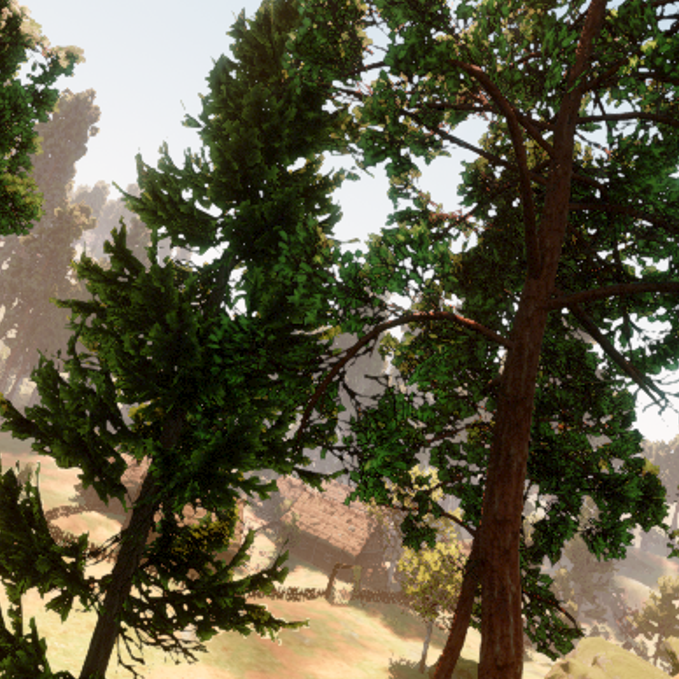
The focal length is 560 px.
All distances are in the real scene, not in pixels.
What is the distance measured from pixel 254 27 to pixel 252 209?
21.9ft

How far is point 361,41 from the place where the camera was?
14967mm

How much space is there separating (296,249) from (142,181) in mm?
6986

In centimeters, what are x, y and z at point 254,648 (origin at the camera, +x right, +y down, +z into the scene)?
(-711, 2405, 4760)

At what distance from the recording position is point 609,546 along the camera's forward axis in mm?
18392

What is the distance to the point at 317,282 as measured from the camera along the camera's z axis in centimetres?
1373

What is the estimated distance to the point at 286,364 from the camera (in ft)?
47.9

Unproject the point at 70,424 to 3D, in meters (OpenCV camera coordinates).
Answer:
(-7.42, 2.26, 15.07)

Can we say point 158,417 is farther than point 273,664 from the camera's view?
No

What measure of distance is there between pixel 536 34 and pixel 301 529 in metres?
73.3

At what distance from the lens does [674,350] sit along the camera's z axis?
18094 mm

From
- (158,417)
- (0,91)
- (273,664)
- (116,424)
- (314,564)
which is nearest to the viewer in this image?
(0,91)

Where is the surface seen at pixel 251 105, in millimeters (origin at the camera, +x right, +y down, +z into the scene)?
(-2949, -7790, 17476)

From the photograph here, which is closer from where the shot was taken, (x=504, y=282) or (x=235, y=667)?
(x=504, y=282)

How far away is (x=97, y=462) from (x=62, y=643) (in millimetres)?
29252

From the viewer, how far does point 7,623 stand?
37.2 meters

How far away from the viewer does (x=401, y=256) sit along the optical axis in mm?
13403

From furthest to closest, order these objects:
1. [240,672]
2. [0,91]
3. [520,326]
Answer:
1. [240,672]
2. [520,326]
3. [0,91]

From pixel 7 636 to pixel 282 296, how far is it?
1205 centimetres

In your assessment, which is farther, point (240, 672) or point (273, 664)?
point (273, 664)

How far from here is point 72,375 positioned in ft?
58.0

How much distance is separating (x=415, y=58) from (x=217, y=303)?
376 inches

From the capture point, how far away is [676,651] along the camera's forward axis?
147 feet
